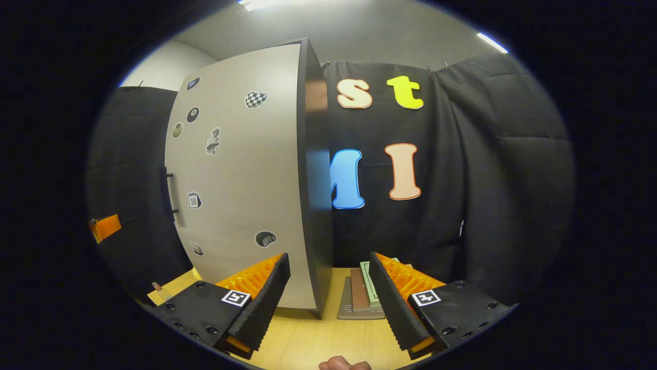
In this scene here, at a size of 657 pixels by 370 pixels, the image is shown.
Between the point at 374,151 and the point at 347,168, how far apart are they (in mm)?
166

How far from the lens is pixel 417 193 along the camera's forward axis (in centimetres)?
74.6

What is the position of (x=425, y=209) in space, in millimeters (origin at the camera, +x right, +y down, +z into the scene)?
(493, 120, 741)

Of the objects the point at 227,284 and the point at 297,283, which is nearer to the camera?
the point at 227,284

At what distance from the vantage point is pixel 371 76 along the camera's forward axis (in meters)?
0.741

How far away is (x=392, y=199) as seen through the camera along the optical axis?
0.767m

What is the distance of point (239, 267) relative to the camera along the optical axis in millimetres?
283

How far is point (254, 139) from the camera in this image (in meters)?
0.231

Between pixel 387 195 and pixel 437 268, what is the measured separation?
1.928ft

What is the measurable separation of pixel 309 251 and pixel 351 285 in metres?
0.426

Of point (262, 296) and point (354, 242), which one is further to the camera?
point (354, 242)

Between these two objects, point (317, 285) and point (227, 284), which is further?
point (317, 285)

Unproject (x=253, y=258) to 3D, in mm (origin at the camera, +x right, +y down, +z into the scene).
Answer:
(-151, 156, 275)

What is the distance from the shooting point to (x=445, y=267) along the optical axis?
64.6 cm

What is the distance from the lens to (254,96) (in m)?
0.215

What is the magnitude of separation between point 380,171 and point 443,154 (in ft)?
1.183

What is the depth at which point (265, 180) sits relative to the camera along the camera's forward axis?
0.800 feet
